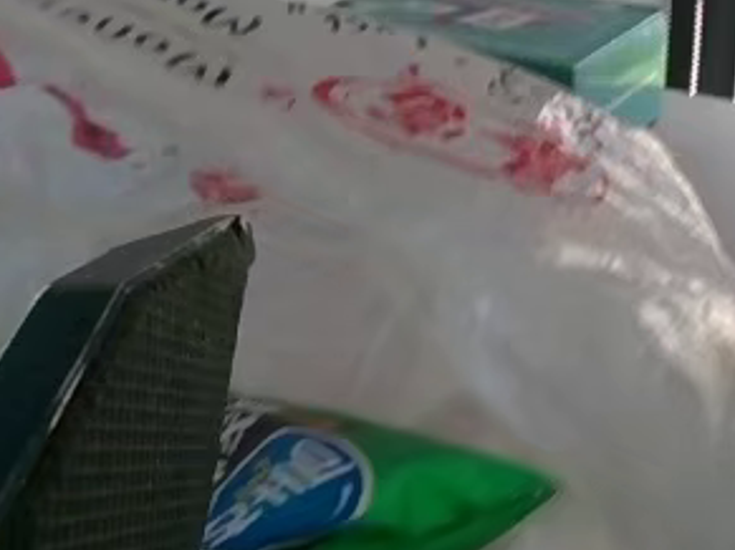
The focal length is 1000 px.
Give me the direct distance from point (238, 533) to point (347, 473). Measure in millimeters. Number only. 25
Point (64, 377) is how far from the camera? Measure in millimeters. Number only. 70
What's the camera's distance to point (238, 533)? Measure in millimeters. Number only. 218
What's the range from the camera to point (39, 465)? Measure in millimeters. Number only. 66
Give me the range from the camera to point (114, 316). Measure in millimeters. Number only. 76
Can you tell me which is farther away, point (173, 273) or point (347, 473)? point (347, 473)
